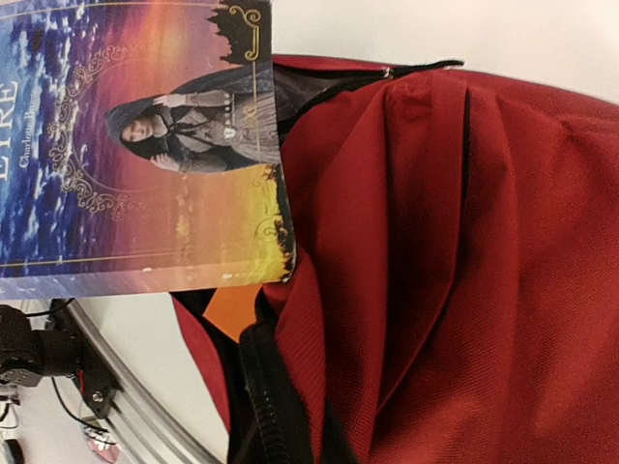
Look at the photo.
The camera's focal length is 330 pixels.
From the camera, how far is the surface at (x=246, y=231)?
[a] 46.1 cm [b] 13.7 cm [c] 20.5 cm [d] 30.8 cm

[b] 13.7 cm

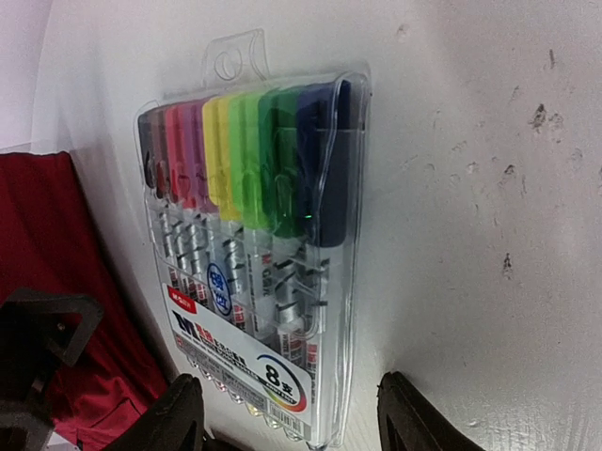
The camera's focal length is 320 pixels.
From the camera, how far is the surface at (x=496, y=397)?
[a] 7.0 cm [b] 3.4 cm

[a] 7.0 cm

